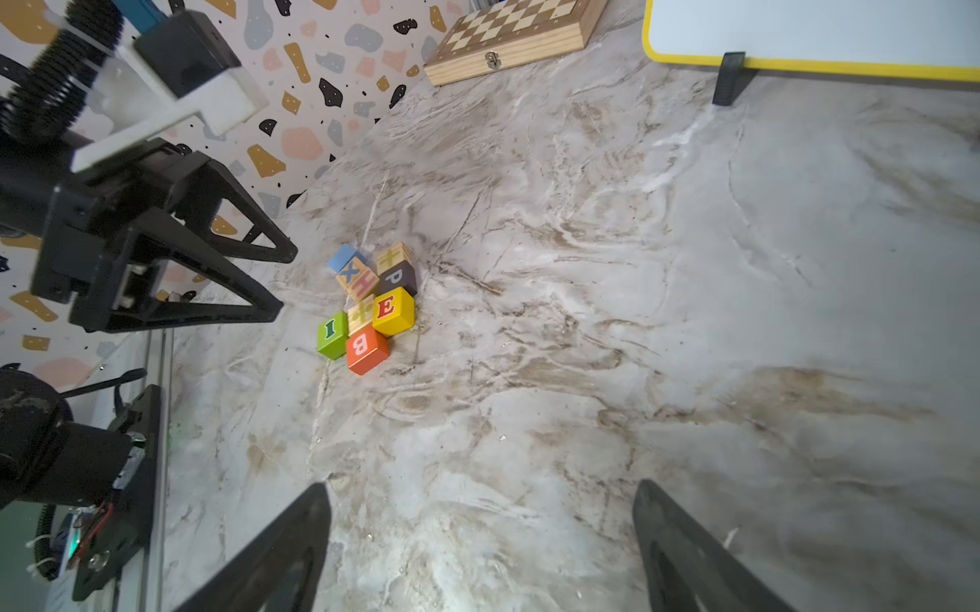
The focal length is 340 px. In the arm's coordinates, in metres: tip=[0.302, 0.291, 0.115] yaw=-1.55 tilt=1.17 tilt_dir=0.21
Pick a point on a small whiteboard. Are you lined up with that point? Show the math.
Small whiteboard: at (862, 34)
Spot straight below the gripper: (569, 540)
Offset right in the image ≈ 0.217 m
Offset up in the image ≈ 0.222 m
Image right, in the arm's axes = (cos(yaw), sin(yaw)) = (cos(-1.55), sin(-1.55)) = (0.021, -1.000)
Image up, in the arm's axes = (-sin(yaw), cos(yaw)) = (1.000, 0.021)
Move = offset right · image right + offset up · image up = 0.217 · (0.021, -1.000) + 0.222 · (1.000, 0.021) = (0.227, -0.212) m
Goal = tip + move = (0.302, 0.291) + (0.227, -0.212) = (0.529, 0.079) m
Distance to move = √(0.227² + (-0.212)²) = 0.311 m
Lined up (within 0.02 m)? 0.311 ≥ 0.02, so no
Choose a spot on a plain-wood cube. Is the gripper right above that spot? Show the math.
Plain-wood cube: at (362, 313)
Spot straight below the gripper: (569, 540)
Offset right in the image ≈ -0.154 m
Offset up in the image ≈ 0.161 m
Image right, in the arm's axes = (cos(yaw), sin(yaw)) = (cos(-1.55), sin(-1.55)) = (0.021, -1.000)
Image up, in the arm's axes = (-sin(yaw), cos(yaw)) = (1.000, 0.021)
Move = offset right · image right + offset up · image up = -0.154 · (0.021, -1.000) + 0.161 · (1.000, 0.021) = (0.158, 0.157) m
Goal = tip + move = (0.302, 0.291) + (0.158, 0.157) = (0.460, 0.448) m
Distance to move = √(0.158² + 0.157²) = 0.223 m
Lined up (within 0.02 m)? 0.223 ≥ 0.02, so no
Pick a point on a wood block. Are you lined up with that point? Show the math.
Wood block: at (332, 334)
Spot straight below the gripper: (569, 540)
Offset right in the image ≈ -0.180 m
Offset up in the image ≈ 0.145 m
Image right, in the arm's axes = (cos(yaw), sin(yaw)) = (cos(-1.55), sin(-1.55)) = (0.021, -1.000)
Image up, in the arm's axes = (-sin(yaw), cos(yaw)) = (1.000, 0.021)
Move = offset right · image right + offset up · image up = -0.180 · (0.021, -1.000) + 0.145 · (1.000, 0.021) = (0.141, 0.183) m
Goal = tip + move = (0.302, 0.291) + (0.141, 0.183) = (0.443, 0.474) m
Distance to move = √(0.141² + 0.183²) = 0.231 m
Lined up (within 0.02 m)? 0.231 ≥ 0.02, so no
